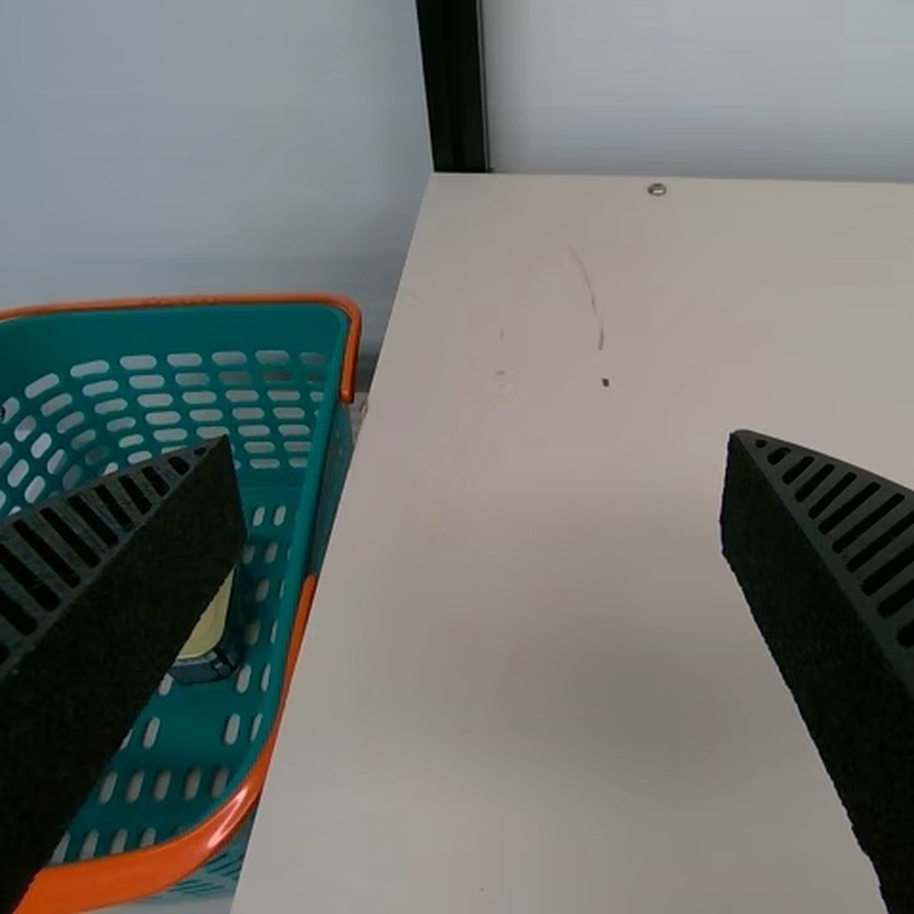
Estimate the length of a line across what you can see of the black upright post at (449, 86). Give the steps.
True span ≈ 4.1 cm
Edge pixels: (425, 87), (484, 85)
Span in pixels = √((484 − 425)² + (87 − 85)²) = 59 px
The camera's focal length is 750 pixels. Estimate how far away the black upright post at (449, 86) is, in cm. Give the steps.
Depth = focal length × true span ÷ span in pixels = 750 × 4.1 ÷ 59 = 52.1 cm
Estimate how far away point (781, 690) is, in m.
0.290
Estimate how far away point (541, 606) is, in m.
0.316
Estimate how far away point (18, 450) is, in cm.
51.7
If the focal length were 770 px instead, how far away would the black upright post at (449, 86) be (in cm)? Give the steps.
Depth = focal length × true span ÷ span in pixels = 770 × 4.1 ÷ 59 = 53.5 cm
